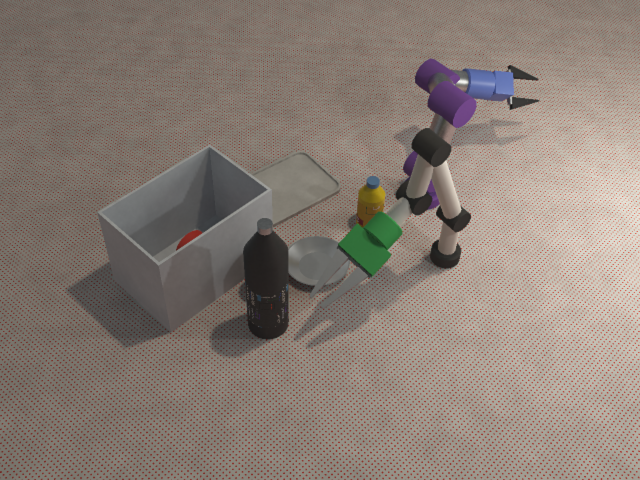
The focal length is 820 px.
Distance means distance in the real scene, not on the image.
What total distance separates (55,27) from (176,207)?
0.985 metres

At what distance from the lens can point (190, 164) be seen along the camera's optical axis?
1.803 m

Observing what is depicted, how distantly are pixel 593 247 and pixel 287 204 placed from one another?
2.415ft

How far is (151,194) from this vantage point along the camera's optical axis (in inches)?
69.33

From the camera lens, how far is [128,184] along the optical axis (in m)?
2.045

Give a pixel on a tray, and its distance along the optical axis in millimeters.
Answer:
(296, 184), 2056 millimeters

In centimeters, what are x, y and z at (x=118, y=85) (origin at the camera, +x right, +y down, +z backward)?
(-56.6, -43.4, -231.1)

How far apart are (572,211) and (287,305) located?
30.89 inches

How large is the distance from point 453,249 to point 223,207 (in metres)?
0.542

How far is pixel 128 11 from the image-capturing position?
2.561 meters

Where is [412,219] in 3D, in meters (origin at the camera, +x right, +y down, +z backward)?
(0.224, -0.050, -1.989)

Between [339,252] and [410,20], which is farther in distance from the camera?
[410,20]

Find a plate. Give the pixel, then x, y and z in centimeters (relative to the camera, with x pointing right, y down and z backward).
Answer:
[313,259], at (-1.5, 4.5, -189.0)

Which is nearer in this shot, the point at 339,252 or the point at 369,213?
the point at 339,252

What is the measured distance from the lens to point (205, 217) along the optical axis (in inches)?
76.85

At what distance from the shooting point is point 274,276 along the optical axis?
5.227ft

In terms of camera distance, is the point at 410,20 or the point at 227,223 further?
the point at 410,20

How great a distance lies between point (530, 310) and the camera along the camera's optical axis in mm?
1811

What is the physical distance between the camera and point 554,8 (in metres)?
2.633
